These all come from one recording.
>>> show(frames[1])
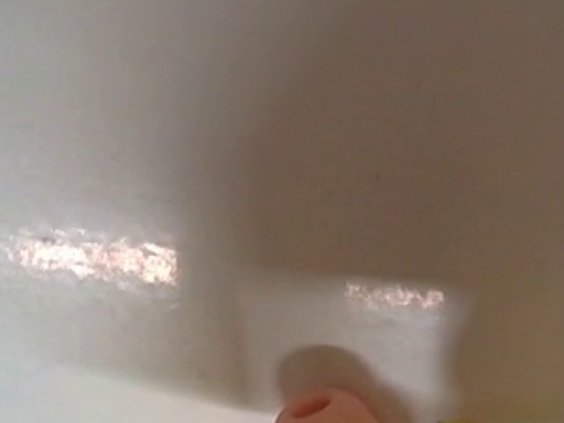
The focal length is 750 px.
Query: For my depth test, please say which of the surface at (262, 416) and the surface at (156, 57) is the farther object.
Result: The surface at (262, 416).
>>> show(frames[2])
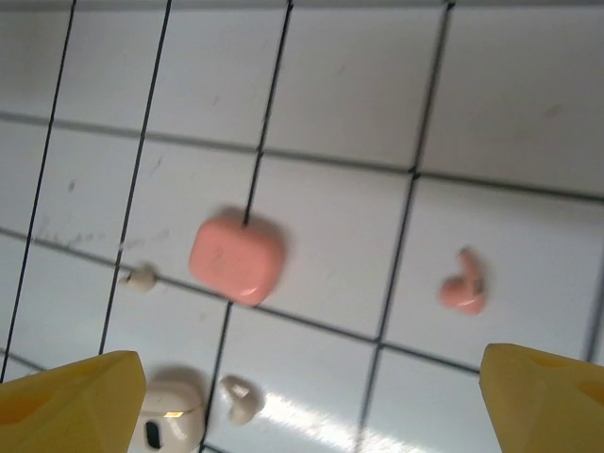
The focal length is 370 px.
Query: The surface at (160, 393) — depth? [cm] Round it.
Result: Approx. 24 centimetres.
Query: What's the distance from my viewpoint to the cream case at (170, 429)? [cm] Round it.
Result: Approx. 23 centimetres.
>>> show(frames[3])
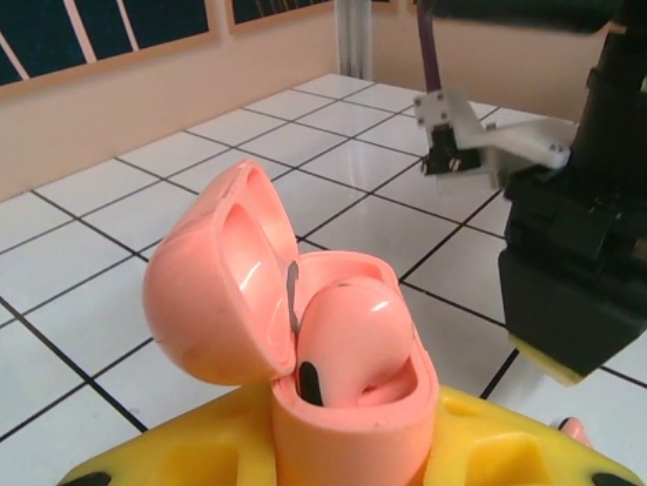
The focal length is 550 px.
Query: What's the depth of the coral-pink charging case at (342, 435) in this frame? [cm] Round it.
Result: Approx. 6 centimetres.
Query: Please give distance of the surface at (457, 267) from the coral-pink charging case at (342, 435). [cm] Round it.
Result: Approx. 38 centimetres.
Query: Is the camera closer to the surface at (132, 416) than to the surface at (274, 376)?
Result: No.
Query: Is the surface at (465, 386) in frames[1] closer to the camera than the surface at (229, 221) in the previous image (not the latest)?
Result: Yes.
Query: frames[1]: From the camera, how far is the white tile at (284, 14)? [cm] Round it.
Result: Approx. 8 centimetres.
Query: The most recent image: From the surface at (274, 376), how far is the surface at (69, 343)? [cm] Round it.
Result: Approx. 36 centimetres.
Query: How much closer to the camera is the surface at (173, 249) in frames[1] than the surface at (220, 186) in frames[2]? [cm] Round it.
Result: 16 centimetres.
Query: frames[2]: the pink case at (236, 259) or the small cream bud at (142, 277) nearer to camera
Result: The pink case.
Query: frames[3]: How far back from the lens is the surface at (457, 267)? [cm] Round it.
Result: Approx. 42 centimetres.
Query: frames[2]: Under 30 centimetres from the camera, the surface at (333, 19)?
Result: Yes.
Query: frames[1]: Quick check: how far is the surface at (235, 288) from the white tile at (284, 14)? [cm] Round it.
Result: Approx. 4 centimetres.
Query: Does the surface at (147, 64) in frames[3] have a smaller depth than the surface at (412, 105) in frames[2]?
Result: No.
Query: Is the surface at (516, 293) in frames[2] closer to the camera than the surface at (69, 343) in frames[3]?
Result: Yes.
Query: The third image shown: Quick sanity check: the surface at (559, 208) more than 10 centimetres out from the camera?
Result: Yes.
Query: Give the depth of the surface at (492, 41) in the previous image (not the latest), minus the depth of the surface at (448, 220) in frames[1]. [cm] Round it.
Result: 12 centimetres.
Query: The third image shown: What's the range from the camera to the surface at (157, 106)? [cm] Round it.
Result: Approx. 66 centimetres.
